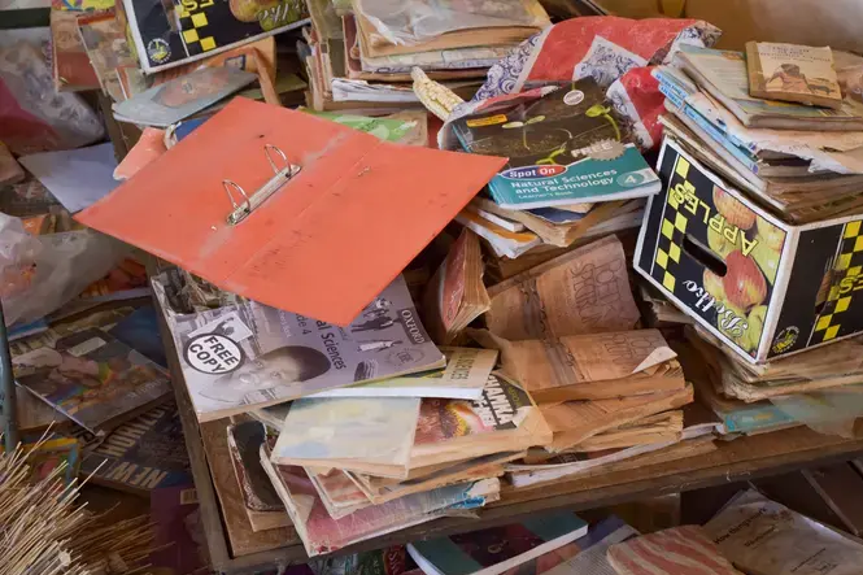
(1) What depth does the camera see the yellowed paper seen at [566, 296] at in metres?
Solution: 1.86 m from the camera.
